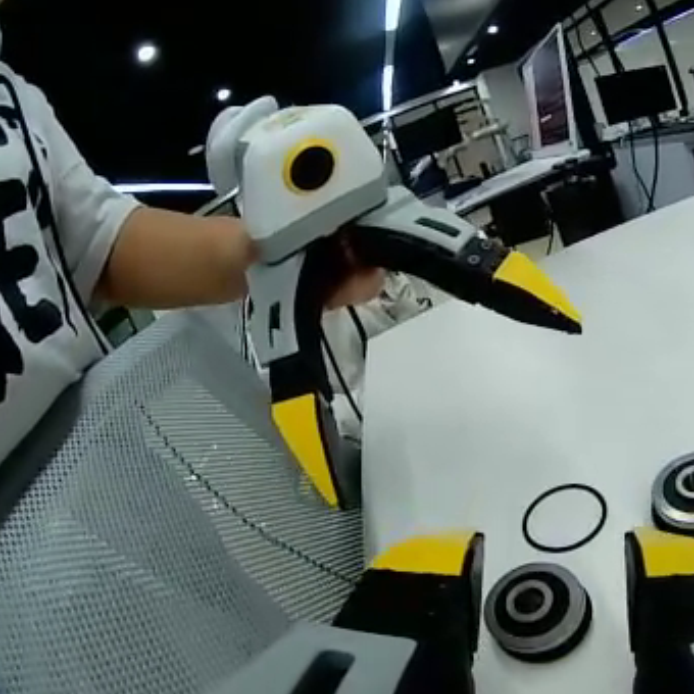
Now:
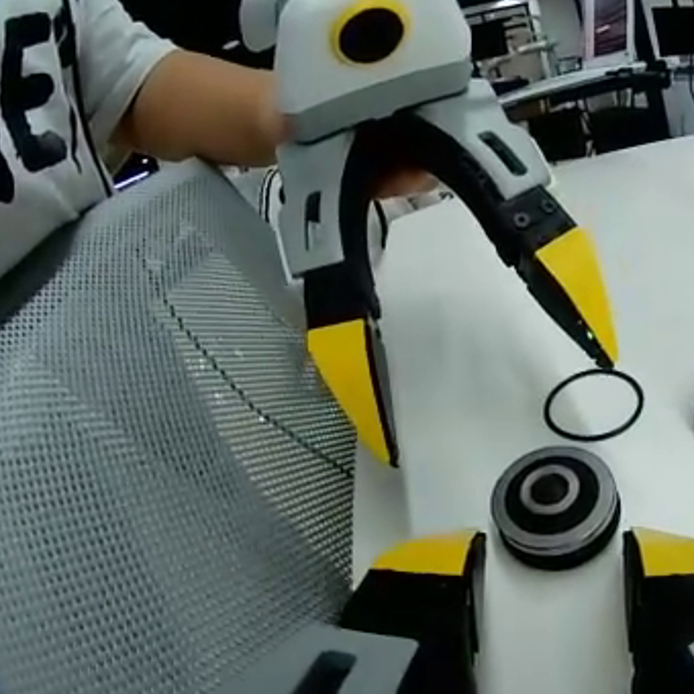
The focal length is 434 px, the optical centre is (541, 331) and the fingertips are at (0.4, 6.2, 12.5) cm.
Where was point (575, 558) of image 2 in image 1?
[556, 652]
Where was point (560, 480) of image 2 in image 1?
[537, 593]
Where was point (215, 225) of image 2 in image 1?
[205, 371]
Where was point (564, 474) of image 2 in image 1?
[540, 588]
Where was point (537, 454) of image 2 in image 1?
[518, 571]
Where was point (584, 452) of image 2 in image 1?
[556, 566]
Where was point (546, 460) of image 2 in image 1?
[524, 576]
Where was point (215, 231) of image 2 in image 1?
[206, 377]
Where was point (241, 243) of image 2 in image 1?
[230, 385]
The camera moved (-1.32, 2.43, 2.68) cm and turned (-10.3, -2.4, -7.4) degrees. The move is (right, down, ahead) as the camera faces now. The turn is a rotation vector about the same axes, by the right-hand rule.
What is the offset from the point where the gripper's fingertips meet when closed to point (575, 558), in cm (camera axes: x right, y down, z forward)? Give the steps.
Match in image 1: (556, 652)
Lens distortion: too large to triangulate
Depth by eye ~ 12.4 cm
Right of the camera ~ 1.1 cm
Down from the camera ~ 7.2 cm
Offset = (right, down, depth) - fingertips = (1.1, 7.2, 12.4) - (0.4, 6.2, 12.5) = (0.7, 1.0, -0.1) cm
Would the fingertips close on that exact spot? maybe
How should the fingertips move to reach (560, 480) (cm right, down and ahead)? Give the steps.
Match in image 1: (537, 593)
Lens distortion: too large to triangulate
Depth by eye ~ 13.9 cm
Right of the camera ~ 0.6 cm
Down from the camera ~ 5.0 cm
Offset = (right, down, depth) - fingertips = (0.6, 5.0, 13.9) - (0.4, 6.2, 12.5) = (0.2, -1.2, 1.4) cm
Would the fingertips close on that exact spot? maybe
